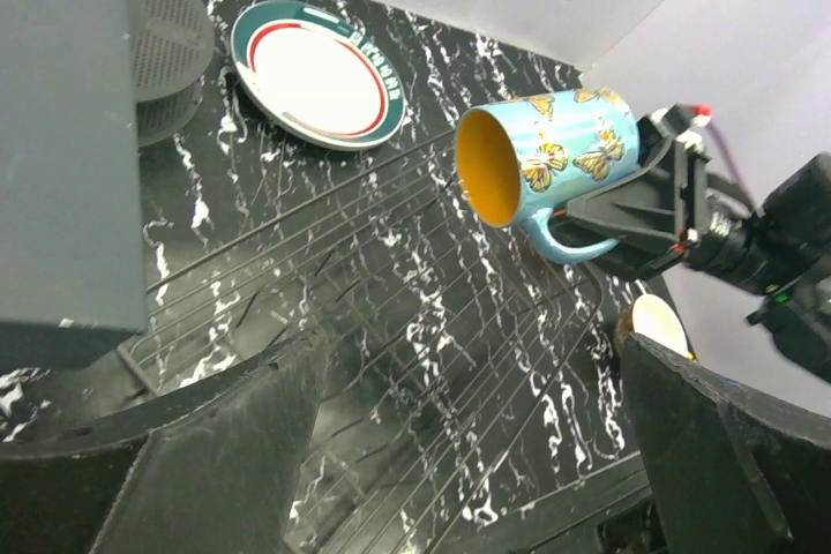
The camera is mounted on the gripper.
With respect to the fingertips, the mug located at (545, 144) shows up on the right side of the frame.
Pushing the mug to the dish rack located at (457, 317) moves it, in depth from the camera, farther
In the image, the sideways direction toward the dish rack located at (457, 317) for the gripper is left.
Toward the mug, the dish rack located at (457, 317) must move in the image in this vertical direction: up.
